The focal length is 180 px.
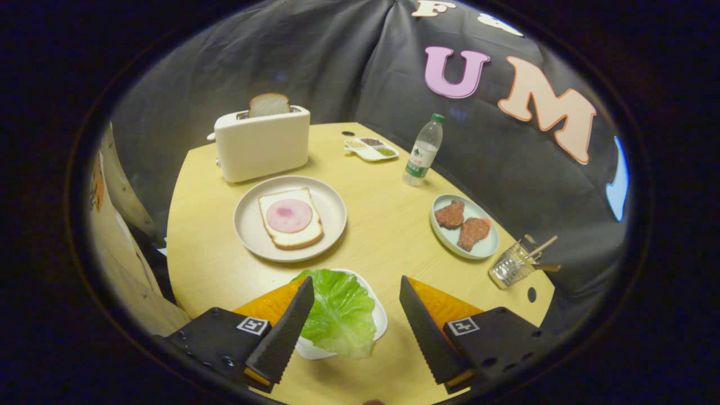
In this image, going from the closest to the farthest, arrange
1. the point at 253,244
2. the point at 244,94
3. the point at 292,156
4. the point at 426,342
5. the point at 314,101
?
the point at 426,342, the point at 253,244, the point at 292,156, the point at 244,94, the point at 314,101

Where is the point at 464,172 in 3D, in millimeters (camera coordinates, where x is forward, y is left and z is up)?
(589, -362, 155)

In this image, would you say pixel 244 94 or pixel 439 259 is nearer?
pixel 439 259

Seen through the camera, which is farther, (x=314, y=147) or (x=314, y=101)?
(x=314, y=101)

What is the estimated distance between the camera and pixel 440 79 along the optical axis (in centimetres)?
48.2

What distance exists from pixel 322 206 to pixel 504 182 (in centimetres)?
55.6

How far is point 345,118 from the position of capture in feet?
2.943

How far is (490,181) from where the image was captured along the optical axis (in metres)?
0.511

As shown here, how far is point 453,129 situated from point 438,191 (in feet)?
1.000

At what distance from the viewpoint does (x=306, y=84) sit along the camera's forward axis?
66.7 centimetres

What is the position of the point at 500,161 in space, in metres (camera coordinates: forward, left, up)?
(0.455, -0.435, 0.178)

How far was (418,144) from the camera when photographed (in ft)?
1.356

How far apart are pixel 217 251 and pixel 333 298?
22.4cm

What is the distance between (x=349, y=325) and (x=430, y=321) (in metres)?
0.169

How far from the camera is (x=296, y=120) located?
33.0 centimetres

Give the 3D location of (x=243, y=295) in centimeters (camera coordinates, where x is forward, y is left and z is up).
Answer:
(20.4, 18.3, -14.8)

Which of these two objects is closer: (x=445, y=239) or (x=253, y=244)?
(x=253, y=244)

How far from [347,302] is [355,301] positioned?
0.012 metres

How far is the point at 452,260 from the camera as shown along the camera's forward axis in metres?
0.335

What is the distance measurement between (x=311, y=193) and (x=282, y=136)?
15.9 cm

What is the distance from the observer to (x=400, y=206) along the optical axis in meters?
0.426

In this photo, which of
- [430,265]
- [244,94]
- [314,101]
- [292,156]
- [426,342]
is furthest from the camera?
[314,101]

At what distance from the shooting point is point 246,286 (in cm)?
21.6
